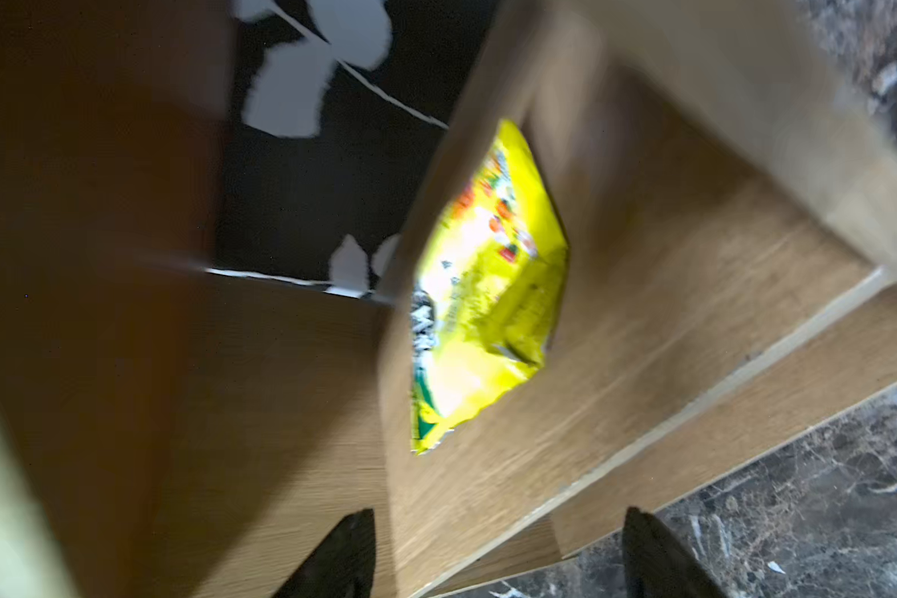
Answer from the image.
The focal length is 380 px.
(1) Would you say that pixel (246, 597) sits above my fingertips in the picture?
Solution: No.
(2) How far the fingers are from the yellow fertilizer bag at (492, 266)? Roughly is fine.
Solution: It's 107 mm.
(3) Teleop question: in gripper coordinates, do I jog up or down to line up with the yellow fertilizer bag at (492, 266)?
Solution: It's up in the gripper's frame.
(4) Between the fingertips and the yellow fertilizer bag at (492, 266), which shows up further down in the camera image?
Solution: In the camera image, the fingertips appear further down.
